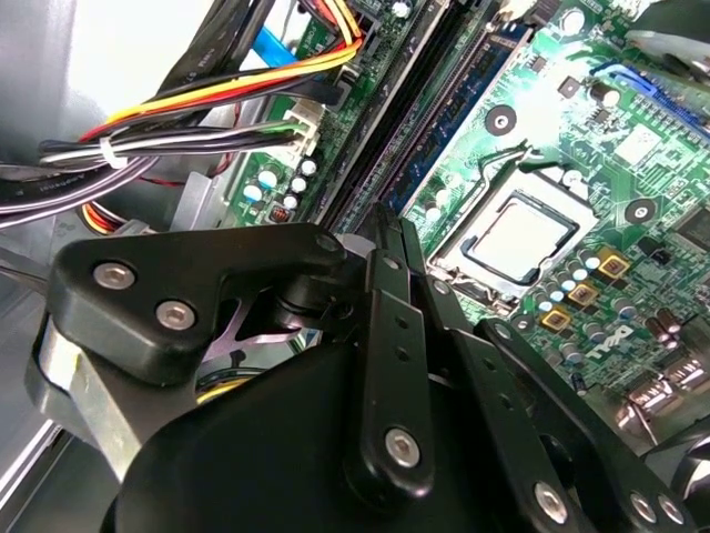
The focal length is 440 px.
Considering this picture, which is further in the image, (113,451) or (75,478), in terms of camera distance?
(75,478)

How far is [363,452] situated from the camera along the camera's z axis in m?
0.063

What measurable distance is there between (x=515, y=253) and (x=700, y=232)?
3.11 inches

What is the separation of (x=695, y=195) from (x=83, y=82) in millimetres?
266

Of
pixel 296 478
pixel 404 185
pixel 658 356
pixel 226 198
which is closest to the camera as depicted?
pixel 296 478

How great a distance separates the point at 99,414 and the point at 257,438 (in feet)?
0.091

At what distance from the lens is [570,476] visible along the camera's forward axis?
9.3 cm

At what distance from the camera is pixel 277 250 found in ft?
0.344

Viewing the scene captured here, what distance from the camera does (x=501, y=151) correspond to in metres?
0.176

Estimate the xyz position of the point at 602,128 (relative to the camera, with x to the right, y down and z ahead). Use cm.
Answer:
(9.6, -5.2, 16.8)

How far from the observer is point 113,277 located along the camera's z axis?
0.246ft

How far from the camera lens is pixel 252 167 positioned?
0.185m

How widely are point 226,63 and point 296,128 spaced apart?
35 millimetres

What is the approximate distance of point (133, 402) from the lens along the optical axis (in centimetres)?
6.8

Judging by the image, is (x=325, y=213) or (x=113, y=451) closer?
(x=113, y=451)

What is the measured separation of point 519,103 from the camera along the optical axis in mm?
166

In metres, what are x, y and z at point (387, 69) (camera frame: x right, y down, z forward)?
(0.012, -0.070, 0.159)

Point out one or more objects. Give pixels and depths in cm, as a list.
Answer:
- flat blue-green memory stick [473, 100]: 16.2 cm
